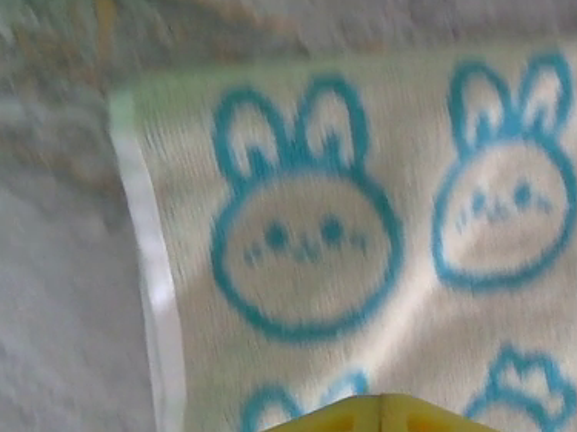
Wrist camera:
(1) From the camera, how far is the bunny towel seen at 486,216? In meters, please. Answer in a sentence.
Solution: The bunny towel seen at 486,216 sits 0.169 m from the camera.
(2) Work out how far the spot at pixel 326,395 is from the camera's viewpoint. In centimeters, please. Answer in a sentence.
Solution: In camera coordinates, the spot at pixel 326,395 has a depth of 16.1 cm.
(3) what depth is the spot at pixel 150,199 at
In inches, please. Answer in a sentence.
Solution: The spot at pixel 150,199 appears at a camera distance of 6.5 in.
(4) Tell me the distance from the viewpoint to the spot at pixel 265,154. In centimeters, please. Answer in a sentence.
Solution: Relative to the camera, the spot at pixel 265,154 sits at a depth of 16.4 cm.
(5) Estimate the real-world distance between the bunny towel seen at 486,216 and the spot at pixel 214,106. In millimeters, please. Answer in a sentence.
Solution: In the real scene, the bunny towel seen at 486,216 and the spot at pixel 214,106 are separated by 82 mm, point to point.
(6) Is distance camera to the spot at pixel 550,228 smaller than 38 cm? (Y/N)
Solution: Y.
